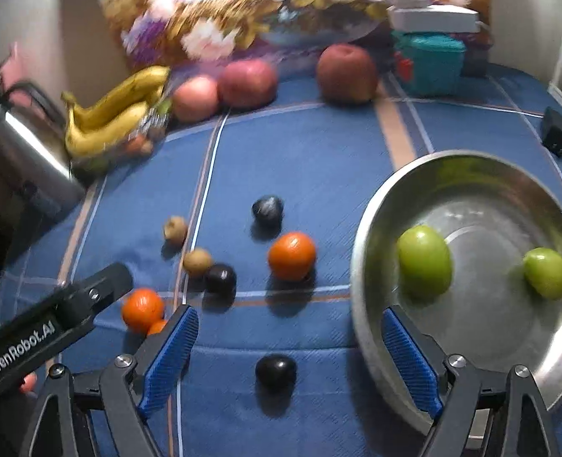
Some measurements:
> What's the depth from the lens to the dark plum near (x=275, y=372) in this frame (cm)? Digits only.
14.8
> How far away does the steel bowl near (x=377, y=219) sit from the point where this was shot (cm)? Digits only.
17.3
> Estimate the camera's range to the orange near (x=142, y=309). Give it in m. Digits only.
0.181
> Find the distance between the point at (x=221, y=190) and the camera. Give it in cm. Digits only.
26.0
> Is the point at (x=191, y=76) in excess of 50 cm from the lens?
no
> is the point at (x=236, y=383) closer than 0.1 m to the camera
no
